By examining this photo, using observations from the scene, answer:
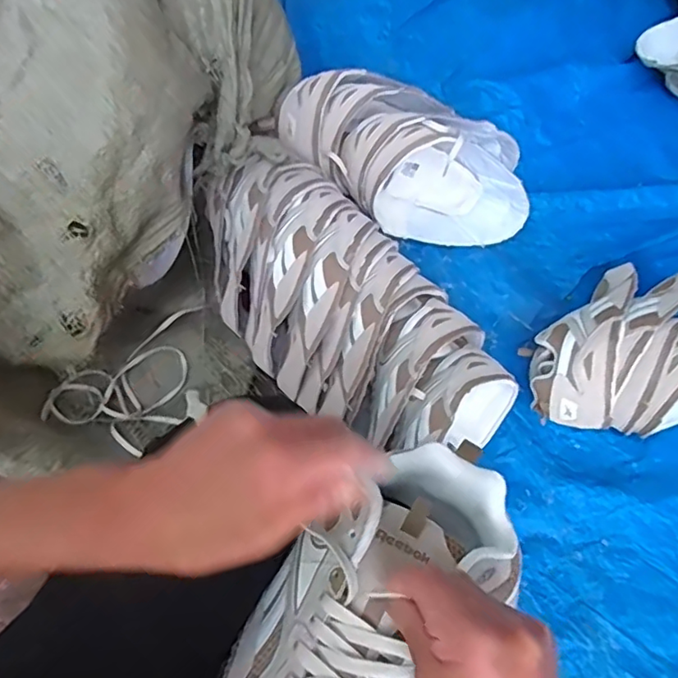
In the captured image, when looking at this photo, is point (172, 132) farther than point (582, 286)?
No

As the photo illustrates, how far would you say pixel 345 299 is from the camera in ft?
2.157

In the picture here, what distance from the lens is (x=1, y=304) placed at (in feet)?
1.920

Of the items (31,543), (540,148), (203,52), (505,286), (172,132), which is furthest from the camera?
(540,148)

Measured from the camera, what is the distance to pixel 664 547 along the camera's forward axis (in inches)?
27.74

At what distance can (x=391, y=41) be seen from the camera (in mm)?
989

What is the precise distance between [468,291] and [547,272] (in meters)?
0.123

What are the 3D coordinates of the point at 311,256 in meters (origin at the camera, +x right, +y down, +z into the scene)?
(-0.032, -0.096, 0.669)

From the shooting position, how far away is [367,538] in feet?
1.050

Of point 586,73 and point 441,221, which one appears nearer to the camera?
point 441,221

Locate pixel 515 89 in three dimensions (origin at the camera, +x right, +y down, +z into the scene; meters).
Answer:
(0.294, -0.414, 0.952)

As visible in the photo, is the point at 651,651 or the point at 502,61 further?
the point at 502,61

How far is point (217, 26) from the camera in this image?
2.032ft

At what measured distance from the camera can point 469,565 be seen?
0.317 m

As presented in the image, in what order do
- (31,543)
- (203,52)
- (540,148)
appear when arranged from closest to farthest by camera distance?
(31,543), (203,52), (540,148)

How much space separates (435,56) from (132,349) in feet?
2.309

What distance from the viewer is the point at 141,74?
0.532 meters

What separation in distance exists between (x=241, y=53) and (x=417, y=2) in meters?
0.543

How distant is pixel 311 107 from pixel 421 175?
18.5cm

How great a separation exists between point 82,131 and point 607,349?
587 mm

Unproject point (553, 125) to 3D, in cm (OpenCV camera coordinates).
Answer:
(35.6, -35.4, 94.9)

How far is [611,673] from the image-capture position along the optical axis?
649 mm

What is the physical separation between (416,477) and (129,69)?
1.454ft
